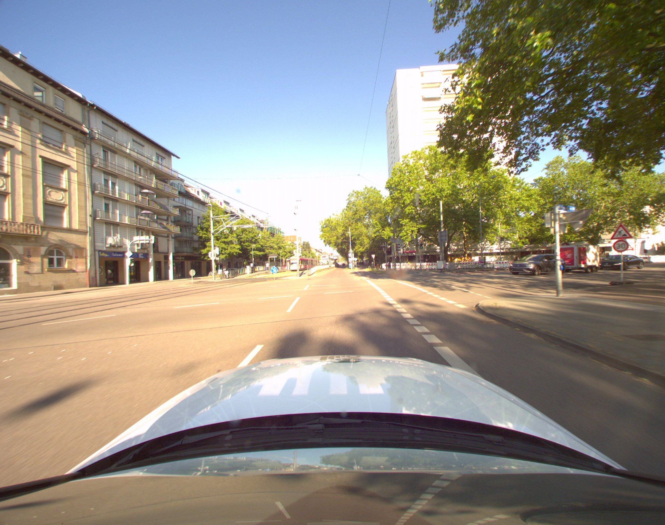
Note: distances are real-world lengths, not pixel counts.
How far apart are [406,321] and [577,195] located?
169ft

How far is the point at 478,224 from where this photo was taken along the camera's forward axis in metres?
32.8

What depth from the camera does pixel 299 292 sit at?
12.1 m

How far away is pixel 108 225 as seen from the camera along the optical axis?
2748cm

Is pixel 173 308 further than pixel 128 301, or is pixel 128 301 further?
pixel 128 301

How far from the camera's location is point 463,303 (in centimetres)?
838

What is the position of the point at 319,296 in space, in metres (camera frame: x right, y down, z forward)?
(-0.76, 1.46, 10.41)

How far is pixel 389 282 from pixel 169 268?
3523 cm

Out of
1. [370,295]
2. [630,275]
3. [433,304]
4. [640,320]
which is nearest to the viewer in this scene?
[640,320]

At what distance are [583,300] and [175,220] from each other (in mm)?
51425

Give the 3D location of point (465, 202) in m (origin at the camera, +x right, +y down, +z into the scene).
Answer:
(18.40, -8.32, 35.79)

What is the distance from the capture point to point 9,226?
1891 centimetres

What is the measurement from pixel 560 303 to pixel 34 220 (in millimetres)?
34767

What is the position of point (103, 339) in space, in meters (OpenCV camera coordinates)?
(-4.79, 1.58, 5.09)

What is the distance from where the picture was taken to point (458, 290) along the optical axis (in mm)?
11510

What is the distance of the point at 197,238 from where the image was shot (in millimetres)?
50777

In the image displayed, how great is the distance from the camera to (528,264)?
18.9m

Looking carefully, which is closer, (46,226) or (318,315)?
(318,315)

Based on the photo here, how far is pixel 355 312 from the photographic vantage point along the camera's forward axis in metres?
7.14

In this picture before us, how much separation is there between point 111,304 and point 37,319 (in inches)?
108

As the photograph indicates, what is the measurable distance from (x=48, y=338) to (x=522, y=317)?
34.4 feet

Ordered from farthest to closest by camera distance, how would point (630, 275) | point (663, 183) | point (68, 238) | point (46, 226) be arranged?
point (663, 183)
point (68, 238)
point (46, 226)
point (630, 275)

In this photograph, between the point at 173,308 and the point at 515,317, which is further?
the point at 173,308
